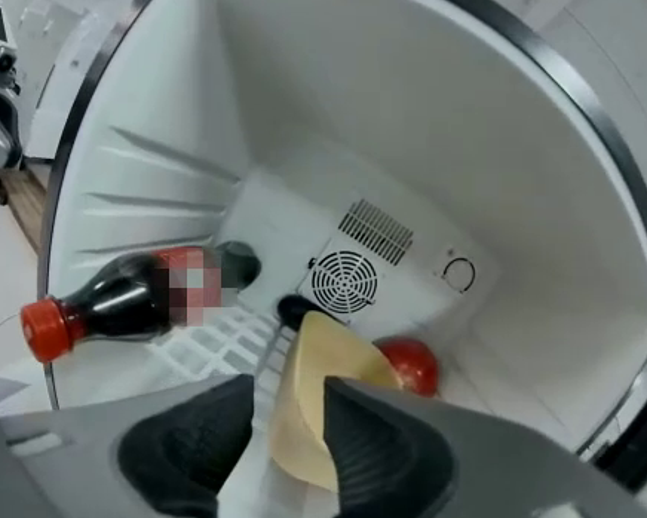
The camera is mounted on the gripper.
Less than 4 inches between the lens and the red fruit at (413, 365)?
no

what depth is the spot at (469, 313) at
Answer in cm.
28 centimeters

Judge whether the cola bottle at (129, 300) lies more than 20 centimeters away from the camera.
no

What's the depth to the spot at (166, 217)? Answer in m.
0.16 meters

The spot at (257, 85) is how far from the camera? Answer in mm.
166 millimeters

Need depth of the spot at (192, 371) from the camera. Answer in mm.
136 millimeters

